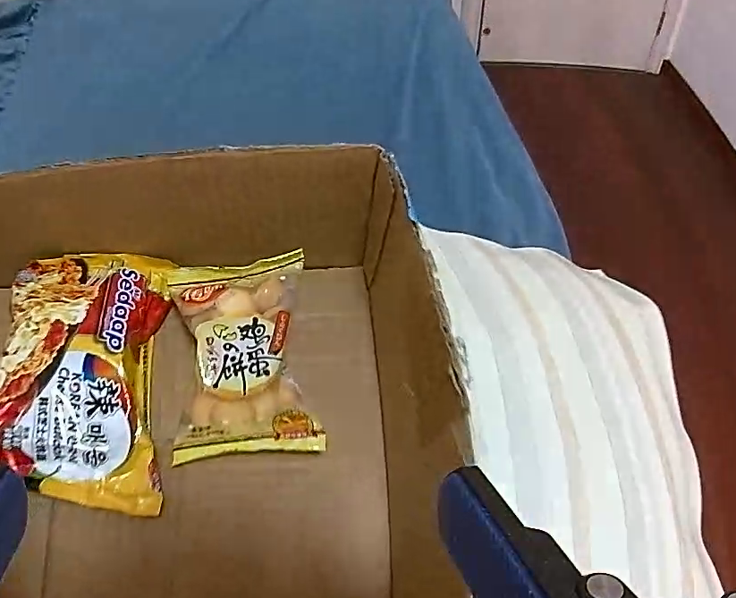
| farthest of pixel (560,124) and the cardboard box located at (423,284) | pixel (560,124) |
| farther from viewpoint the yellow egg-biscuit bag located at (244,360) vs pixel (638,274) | pixel (638,274) |
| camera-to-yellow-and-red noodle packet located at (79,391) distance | 11.0 inches |
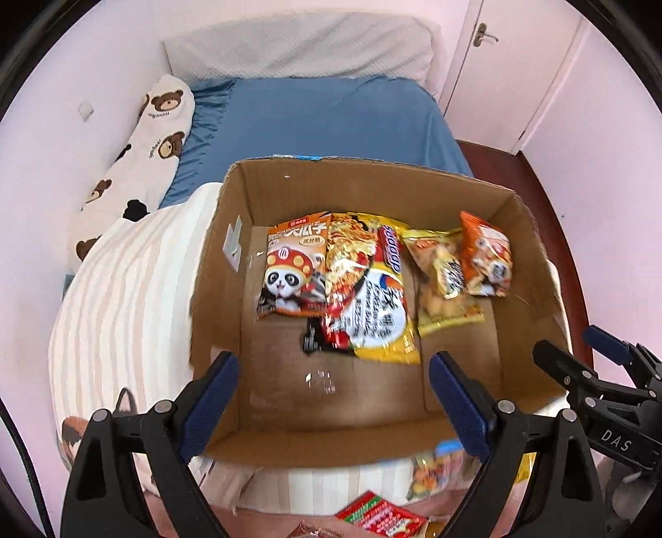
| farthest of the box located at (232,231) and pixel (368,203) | pixel (368,203) |
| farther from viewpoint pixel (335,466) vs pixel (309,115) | pixel (309,115) |
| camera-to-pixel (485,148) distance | 63.5 inches |
